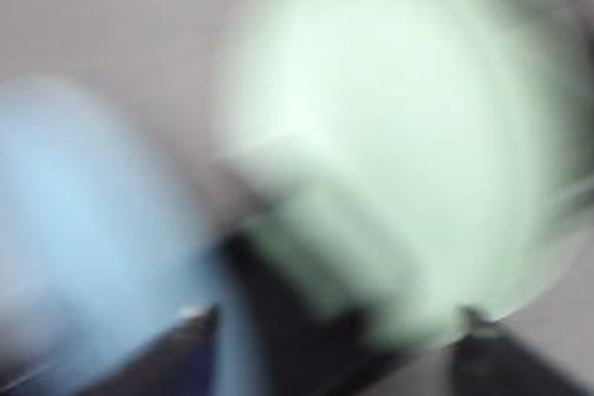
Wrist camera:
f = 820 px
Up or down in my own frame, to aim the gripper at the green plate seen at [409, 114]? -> down
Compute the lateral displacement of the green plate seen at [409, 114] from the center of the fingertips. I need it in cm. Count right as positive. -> +3.6
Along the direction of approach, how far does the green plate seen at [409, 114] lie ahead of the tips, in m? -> 0.277
